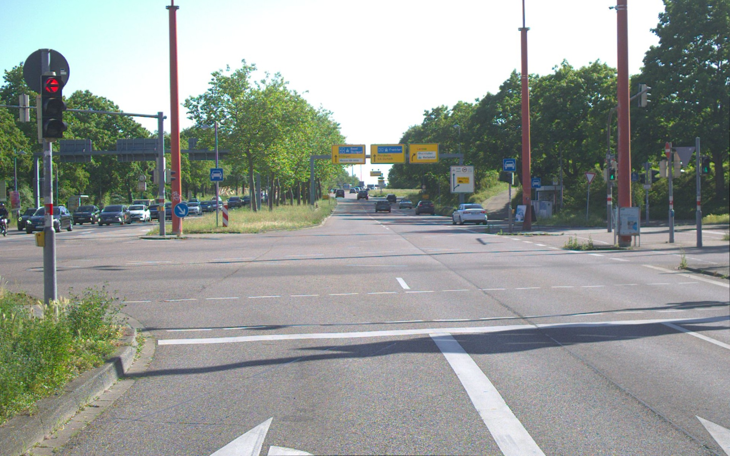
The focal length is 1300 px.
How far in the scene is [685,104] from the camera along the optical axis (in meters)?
73.8

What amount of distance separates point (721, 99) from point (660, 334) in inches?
2370

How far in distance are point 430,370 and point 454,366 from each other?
1.20ft

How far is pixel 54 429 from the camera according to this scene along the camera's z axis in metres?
8.32

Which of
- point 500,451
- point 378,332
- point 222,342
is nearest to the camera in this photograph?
point 500,451

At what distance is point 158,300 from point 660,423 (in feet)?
41.6

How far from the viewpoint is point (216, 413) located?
9366 millimetres

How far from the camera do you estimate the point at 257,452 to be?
789 cm

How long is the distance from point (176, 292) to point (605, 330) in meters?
8.94

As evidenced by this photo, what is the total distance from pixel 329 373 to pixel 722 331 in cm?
599

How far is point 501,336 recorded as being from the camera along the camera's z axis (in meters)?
14.8

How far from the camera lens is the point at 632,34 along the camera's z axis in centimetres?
4239

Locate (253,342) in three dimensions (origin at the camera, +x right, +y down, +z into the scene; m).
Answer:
(-1.18, 1.29, 14.14)

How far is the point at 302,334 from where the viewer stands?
1498 centimetres

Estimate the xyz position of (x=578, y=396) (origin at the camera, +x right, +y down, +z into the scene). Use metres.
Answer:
(1.70, 1.36, 10.27)

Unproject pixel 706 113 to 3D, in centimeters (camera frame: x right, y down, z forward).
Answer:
(1978, -630, 7491)

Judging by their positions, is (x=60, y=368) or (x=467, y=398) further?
(x=467, y=398)

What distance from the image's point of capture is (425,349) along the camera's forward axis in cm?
1342

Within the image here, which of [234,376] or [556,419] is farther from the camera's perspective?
[234,376]

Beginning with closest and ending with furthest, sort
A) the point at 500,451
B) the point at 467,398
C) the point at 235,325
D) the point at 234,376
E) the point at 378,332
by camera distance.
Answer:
the point at 500,451 → the point at 467,398 → the point at 234,376 → the point at 378,332 → the point at 235,325

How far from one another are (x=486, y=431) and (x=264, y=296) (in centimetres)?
1272

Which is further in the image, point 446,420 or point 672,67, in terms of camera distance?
point 672,67

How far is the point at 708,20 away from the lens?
75.4 m
